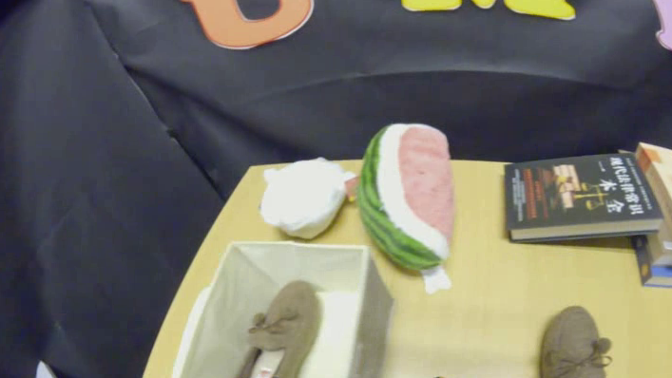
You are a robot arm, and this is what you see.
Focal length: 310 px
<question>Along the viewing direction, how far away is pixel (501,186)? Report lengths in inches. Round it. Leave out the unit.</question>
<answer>21</answer>
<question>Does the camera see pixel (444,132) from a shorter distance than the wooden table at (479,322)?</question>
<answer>No.</answer>
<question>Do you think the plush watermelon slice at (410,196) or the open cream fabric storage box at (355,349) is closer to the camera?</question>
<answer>open cream fabric storage box</answer>
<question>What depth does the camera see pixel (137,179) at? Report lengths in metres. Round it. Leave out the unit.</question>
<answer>0.81</answer>
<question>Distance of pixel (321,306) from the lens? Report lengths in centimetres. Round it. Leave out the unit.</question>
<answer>44</answer>
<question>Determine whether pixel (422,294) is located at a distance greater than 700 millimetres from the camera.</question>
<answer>No.</answer>
